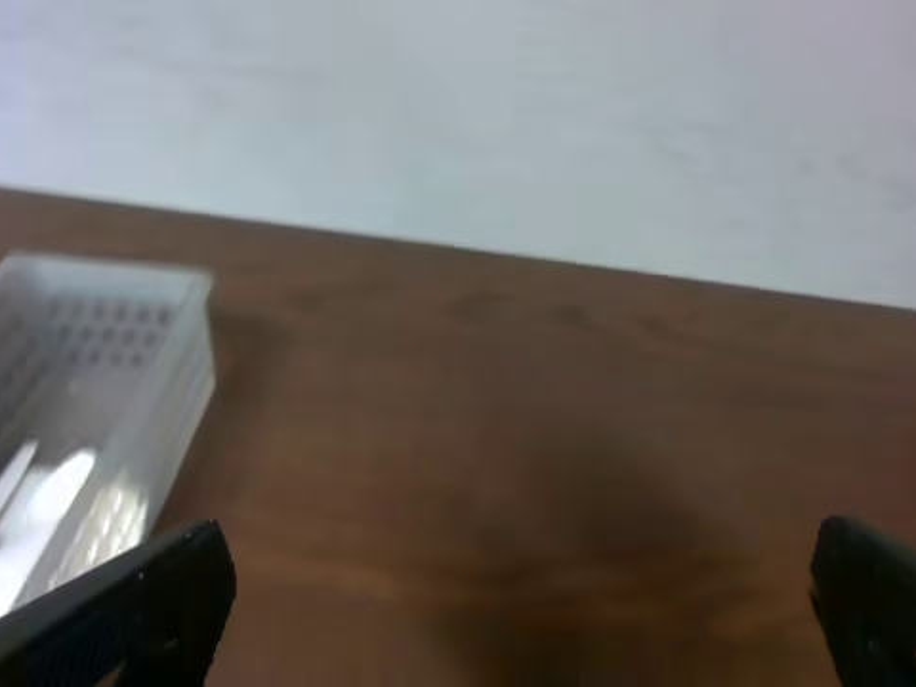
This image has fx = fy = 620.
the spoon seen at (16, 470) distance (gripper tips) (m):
0.40
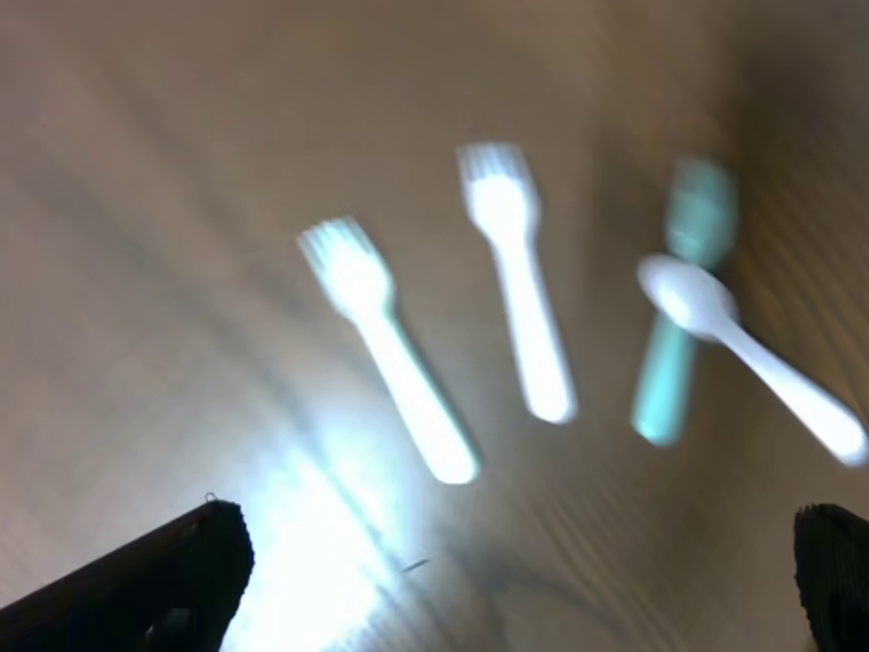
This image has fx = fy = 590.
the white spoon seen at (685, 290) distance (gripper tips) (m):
0.26
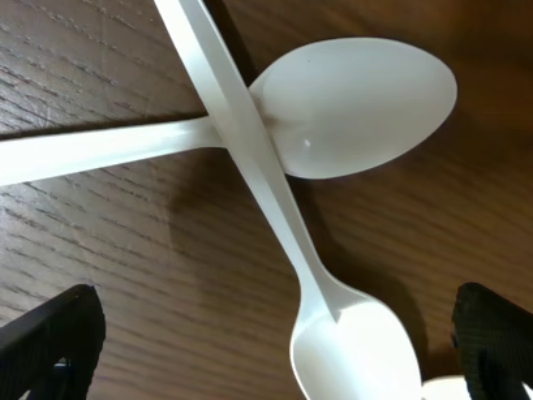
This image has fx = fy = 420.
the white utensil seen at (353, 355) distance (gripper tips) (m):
0.06
